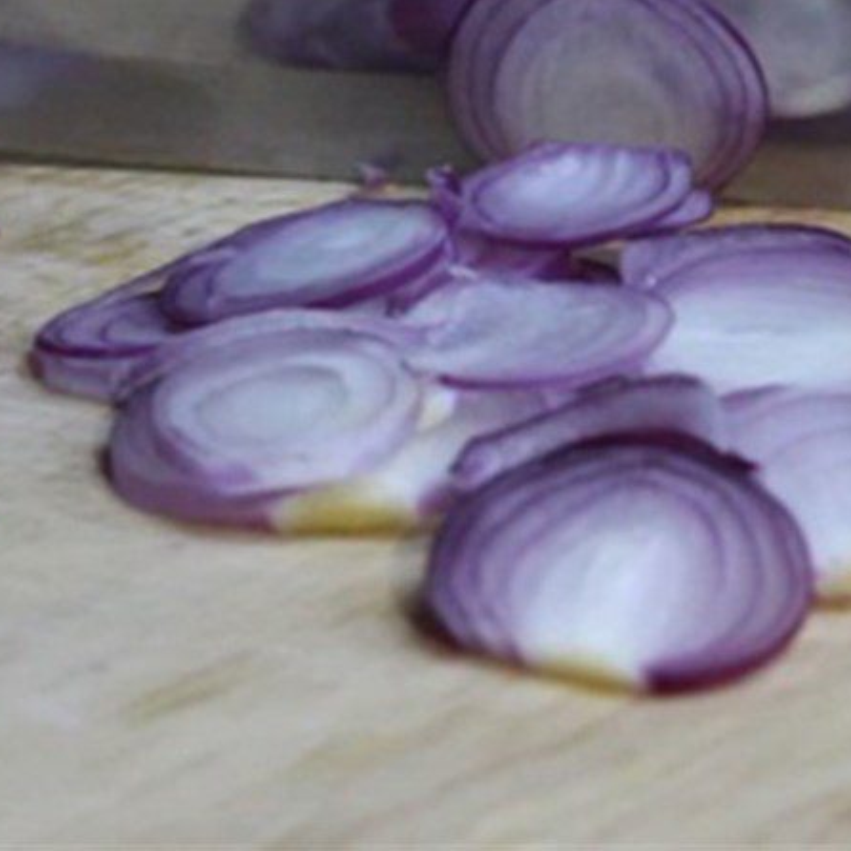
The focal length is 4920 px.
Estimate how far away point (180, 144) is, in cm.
58.3
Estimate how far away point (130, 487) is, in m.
0.50
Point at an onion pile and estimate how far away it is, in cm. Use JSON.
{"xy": [663, 409], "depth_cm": 49.6}
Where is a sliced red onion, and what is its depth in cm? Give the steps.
Location: (621, 569)
Opposite edges: (430, 565), (808, 569)
Span in pixels = sqrt((808 - 430)^2 + (569 - 565)^2) = 378 px
Physical span: about 3.6 cm
Depth = focal length * physical span / span in pixels = 4920 * 3.6 / 378 = 46.9 cm
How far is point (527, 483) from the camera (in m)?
0.48
